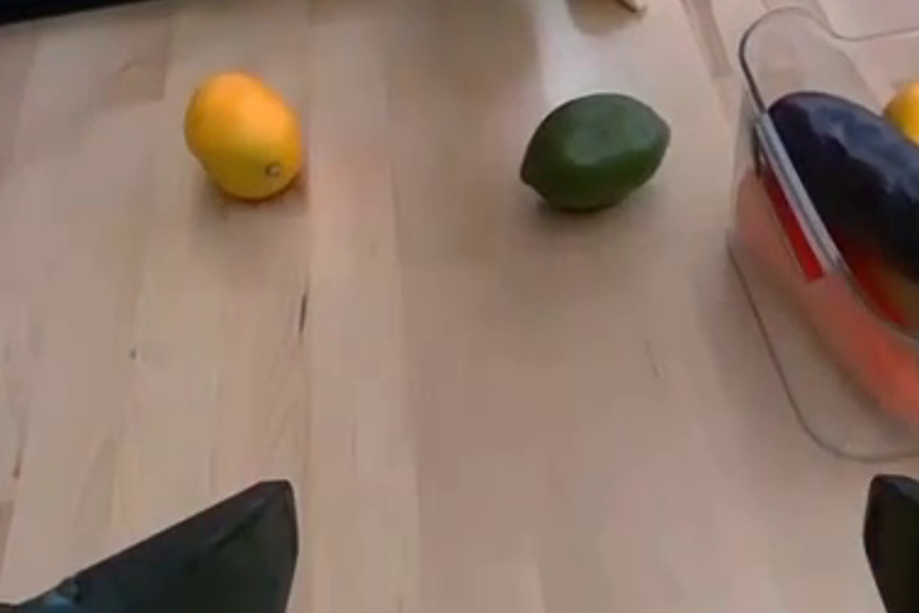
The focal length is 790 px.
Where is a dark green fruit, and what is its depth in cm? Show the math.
Pixel: (601, 137)
Edge pixels: (546, 200), (642, 103)
Size in pixels = √((642 - 546)² + (200 - 103)²) = 136 px
Physical size ≈ 6.5 cm
Depth = focal length · physical size / size in pixels = 790 · 6.5 / 136 = 37.8 cm
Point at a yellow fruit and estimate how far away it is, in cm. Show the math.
Pixel: (239, 122)
Edge pixels: (197, 89), (290, 182)
Size in pixels = √((290 - 197)² + (182 - 89)²) = 132 px
Physical size ≈ 6.6 cm
Depth = focal length · physical size / size in pixels = 790 · 6.6 / 132 = 39.5 cm
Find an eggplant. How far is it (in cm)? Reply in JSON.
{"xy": [888, 195], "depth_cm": 29.6}
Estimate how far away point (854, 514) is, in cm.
32.2
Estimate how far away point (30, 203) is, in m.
0.46
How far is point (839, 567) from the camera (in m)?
0.31
